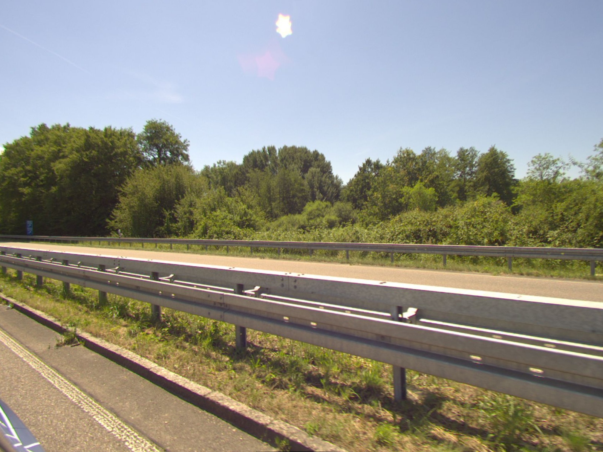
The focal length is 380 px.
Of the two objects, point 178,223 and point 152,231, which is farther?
point 152,231

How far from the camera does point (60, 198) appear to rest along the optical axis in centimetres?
4539

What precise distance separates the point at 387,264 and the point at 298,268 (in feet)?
10.7

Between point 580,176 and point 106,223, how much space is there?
45.6 m

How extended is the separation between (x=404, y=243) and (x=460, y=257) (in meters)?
2.42

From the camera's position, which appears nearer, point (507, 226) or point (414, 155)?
point (507, 226)

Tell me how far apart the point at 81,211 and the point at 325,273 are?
44.1 meters

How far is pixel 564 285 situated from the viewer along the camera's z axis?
8.78 metres

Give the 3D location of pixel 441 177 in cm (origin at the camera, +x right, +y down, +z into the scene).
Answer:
(1277, -428, 3445)

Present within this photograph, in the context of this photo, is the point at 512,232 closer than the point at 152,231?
Yes

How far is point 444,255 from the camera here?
12.8 m

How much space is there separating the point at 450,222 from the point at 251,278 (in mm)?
9513

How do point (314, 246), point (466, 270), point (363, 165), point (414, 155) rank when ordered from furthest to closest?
point (363, 165), point (414, 155), point (314, 246), point (466, 270)

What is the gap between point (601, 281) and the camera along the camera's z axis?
359 inches

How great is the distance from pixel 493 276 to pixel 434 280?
6.16ft

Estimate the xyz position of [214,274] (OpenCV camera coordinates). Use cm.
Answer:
(-276, 151, 1193)

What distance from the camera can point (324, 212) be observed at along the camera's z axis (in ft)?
257

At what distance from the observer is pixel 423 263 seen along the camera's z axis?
12935 millimetres

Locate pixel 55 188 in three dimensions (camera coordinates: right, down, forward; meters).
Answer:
(-29.26, -4.39, 44.64)

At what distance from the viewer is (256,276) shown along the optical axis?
11327mm

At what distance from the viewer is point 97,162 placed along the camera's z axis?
48.1 m

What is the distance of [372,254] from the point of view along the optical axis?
1623cm

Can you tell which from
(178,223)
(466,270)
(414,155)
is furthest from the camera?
(414,155)
